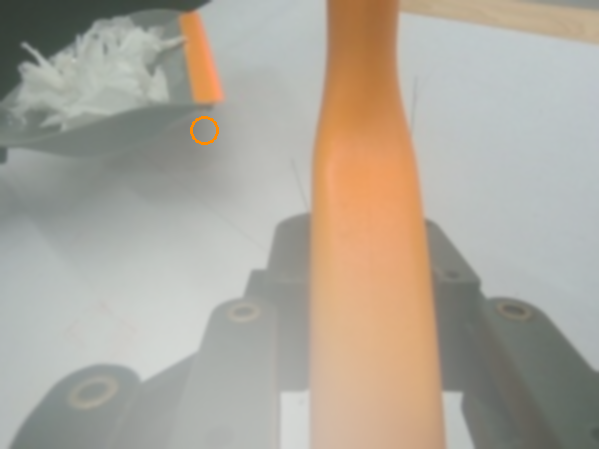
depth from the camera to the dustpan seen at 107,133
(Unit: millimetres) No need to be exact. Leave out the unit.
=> 251
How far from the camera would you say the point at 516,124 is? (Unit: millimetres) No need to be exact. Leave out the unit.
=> 276
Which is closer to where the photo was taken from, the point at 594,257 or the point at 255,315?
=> point at 255,315
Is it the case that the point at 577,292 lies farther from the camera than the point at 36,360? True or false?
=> false
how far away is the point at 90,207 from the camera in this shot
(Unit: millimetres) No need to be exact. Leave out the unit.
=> 327
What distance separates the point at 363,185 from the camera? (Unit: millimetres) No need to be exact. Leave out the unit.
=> 82
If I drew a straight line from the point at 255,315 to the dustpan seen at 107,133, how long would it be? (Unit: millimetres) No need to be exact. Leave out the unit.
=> 222
